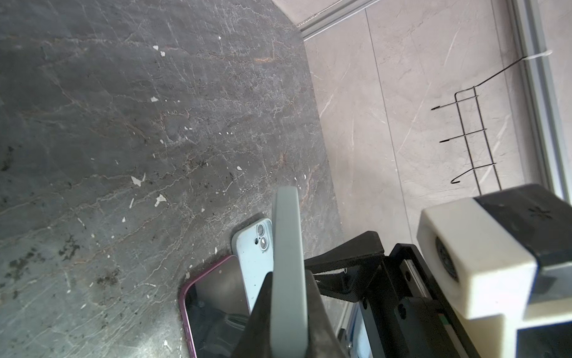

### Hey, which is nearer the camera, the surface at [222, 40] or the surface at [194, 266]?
surface at [194, 266]

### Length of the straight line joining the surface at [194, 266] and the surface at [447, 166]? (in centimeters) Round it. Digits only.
62

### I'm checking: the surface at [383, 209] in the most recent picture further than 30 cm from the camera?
yes

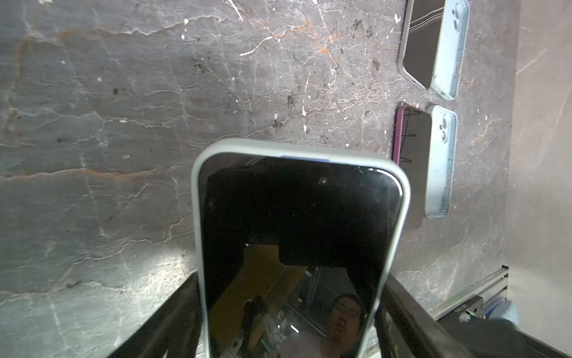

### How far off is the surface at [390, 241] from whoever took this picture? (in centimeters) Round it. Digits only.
8

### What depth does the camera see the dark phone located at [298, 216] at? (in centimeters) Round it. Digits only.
8

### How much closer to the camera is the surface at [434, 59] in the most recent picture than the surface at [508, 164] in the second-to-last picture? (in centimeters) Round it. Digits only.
20

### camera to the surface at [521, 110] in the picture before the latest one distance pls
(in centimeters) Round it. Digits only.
45

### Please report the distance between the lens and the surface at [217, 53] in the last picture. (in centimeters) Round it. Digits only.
14

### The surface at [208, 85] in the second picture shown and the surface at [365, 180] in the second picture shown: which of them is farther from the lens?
surface at [208, 85] in the second picture shown

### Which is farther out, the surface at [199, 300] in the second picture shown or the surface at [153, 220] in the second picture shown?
surface at [153, 220] in the second picture shown

